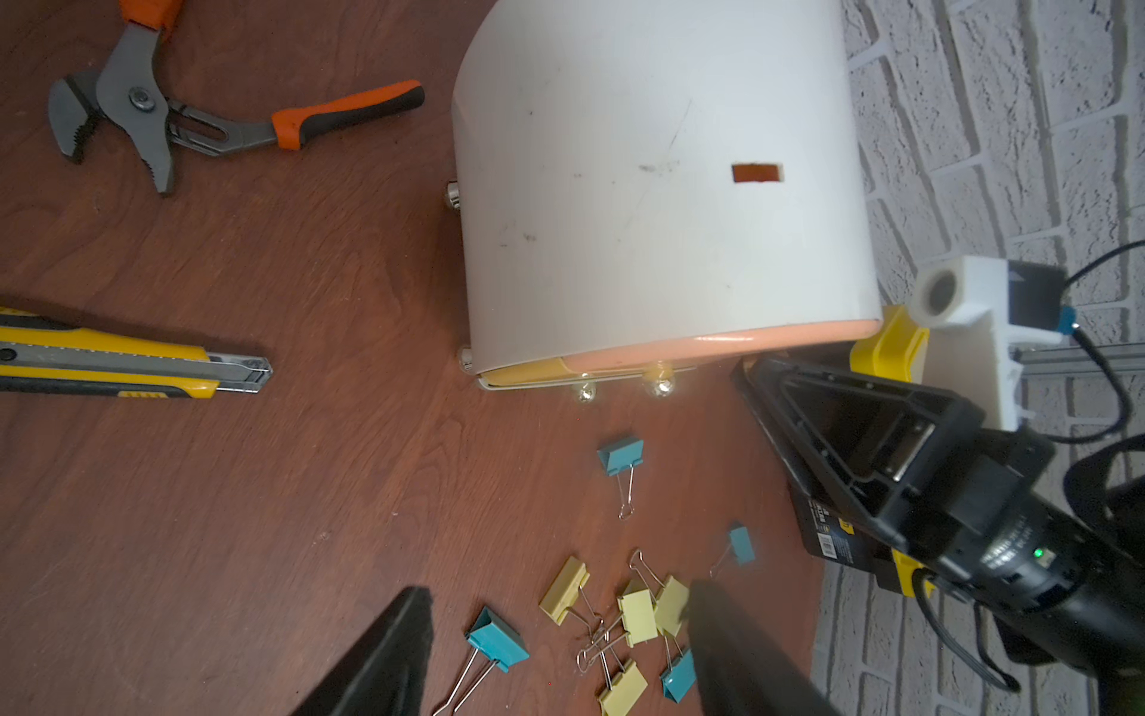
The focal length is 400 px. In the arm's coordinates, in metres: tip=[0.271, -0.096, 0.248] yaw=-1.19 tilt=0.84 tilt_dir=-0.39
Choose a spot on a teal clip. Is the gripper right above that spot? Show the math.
Teal clip: at (491, 637)
Spot straight below the gripper: (357, 471)
Error right in the picture ≈ 0.101 m
Error up in the picture ≈ -0.132 m
Picture right, in the arm's axes = (cos(yaw), sin(yaw)) = (cos(-1.19), sin(-1.19)) = (0.372, -0.928)
Picture up, in the arm's axes = (-sin(yaw), cos(yaw)) = (0.928, 0.372)
Move = error right × picture right + error up × picture up = 0.101 × (0.372, -0.928) + (-0.132) × (0.928, 0.372) = (-0.085, -0.143) m
Target = tip + move = (0.271, -0.096) + (-0.085, -0.143) = (0.186, -0.239) m
Length of the move = √((-0.085)² + (-0.143)²) = 0.166 m
Lined up (within 0.02 m)? 0.166 ≥ 0.02, so no
